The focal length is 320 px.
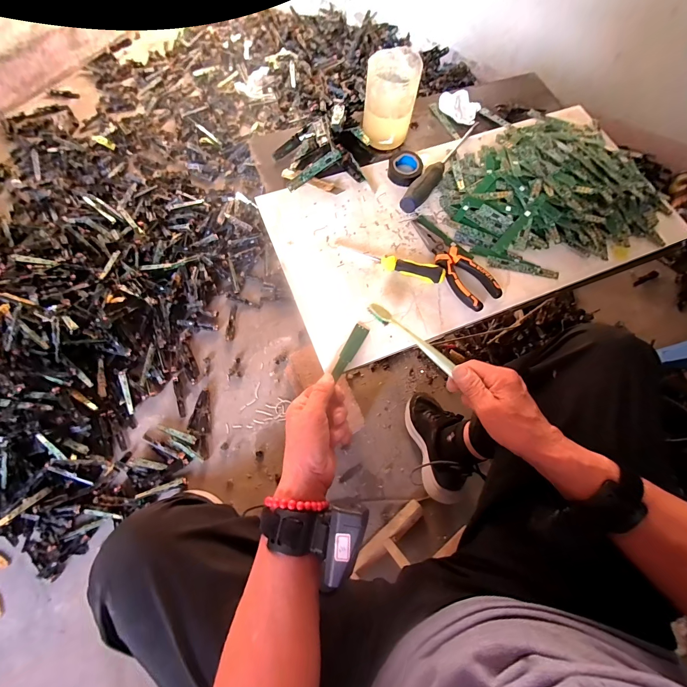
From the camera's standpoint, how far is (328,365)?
38.7cm

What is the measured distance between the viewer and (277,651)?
0.252 metres

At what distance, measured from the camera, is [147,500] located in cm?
71.4

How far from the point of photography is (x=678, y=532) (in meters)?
0.268

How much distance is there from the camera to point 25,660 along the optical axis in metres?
0.629

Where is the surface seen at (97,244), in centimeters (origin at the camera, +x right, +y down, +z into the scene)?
(-65.1, -26.3, 85.1)

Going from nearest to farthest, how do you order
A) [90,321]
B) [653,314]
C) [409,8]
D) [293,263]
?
[293,263], [90,321], [653,314], [409,8]

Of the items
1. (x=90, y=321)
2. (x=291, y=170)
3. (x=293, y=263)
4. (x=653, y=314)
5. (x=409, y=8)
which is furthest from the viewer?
(x=409, y=8)

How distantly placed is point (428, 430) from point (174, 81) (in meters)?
1.351

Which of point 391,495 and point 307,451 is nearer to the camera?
point 307,451

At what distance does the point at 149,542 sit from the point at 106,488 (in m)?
0.557

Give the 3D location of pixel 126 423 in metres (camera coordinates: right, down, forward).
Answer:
(-0.514, 0.190, 0.761)

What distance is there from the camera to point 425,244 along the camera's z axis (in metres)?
0.451

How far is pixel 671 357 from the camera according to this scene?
0.621m

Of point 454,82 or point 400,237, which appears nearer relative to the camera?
point 400,237

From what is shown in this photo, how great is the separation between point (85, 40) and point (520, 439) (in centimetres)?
161.2

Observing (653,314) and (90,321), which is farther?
(653,314)

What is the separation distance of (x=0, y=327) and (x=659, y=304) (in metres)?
1.530

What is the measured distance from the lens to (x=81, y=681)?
0.614 m

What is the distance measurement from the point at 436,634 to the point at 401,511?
1.397 feet

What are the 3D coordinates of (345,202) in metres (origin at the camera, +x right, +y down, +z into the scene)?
(0.003, -0.206, 0.470)

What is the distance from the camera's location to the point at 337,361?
0.382m

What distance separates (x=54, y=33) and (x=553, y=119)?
1.401m
